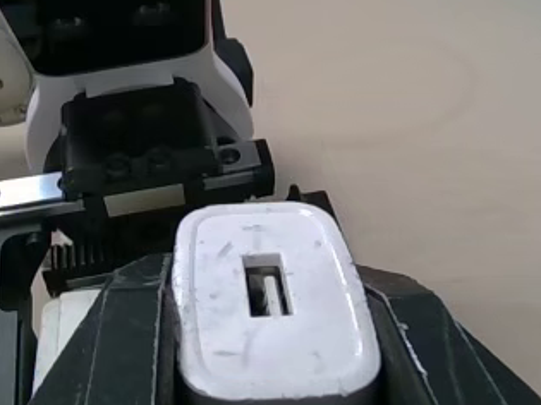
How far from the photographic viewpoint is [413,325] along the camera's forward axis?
0.075 m

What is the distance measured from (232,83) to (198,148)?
0.035 meters

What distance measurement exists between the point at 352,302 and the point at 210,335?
0.017 m

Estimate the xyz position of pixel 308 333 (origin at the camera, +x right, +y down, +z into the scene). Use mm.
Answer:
(4, 14, 73)

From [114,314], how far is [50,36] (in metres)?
0.083

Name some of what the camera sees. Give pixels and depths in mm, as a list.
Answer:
- charger (272, 306): 79 mm

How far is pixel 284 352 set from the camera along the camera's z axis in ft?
0.233

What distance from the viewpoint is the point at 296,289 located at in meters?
0.079

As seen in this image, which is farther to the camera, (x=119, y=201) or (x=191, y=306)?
(x=119, y=201)

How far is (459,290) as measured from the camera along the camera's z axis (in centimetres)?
20.0

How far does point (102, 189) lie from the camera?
14.2cm

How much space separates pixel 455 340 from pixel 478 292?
0.134 meters

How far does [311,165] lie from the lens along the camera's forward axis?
264mm

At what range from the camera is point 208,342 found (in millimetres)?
72

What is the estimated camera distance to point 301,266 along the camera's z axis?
8.2cm

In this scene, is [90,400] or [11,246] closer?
[90,400]

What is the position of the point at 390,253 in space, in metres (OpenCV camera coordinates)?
(0.037, 0.016, 0.215)
